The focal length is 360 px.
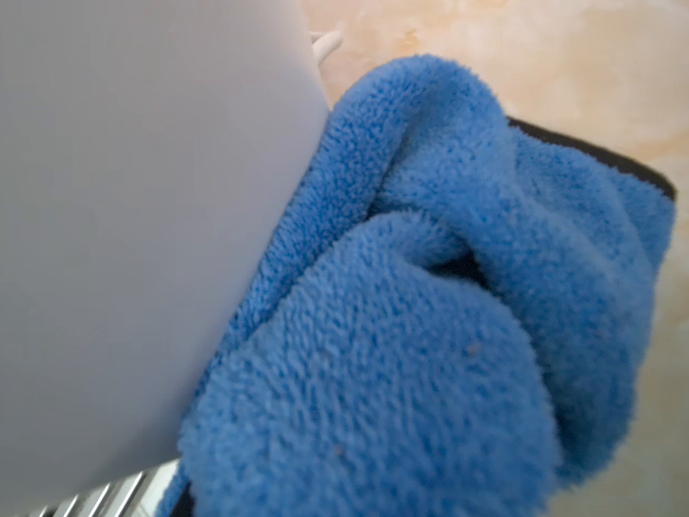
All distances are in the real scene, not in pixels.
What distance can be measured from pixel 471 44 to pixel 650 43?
0.228 ft

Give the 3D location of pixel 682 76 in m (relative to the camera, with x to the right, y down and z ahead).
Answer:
(0.135, -0.070, 0.169)

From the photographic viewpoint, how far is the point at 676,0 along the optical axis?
0.582 ft

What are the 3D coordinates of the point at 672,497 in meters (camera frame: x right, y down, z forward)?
(0.099, 0.069, 0.135)

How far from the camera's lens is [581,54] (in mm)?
176

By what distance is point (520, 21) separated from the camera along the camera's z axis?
0.183 metres

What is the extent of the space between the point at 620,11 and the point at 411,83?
164 mm

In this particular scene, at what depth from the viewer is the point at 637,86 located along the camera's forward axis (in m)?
0.170

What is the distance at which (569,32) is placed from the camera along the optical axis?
0.588 feet

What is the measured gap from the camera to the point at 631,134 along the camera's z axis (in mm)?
165

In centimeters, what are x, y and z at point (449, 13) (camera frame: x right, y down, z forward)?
(5.1, -11.7, 18.9)

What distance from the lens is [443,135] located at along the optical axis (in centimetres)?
7.7

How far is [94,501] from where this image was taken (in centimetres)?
12.5

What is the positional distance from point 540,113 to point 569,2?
0.187 ft

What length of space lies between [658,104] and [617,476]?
0.133 meters

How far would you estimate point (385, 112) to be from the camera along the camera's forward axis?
7.5 centimetres
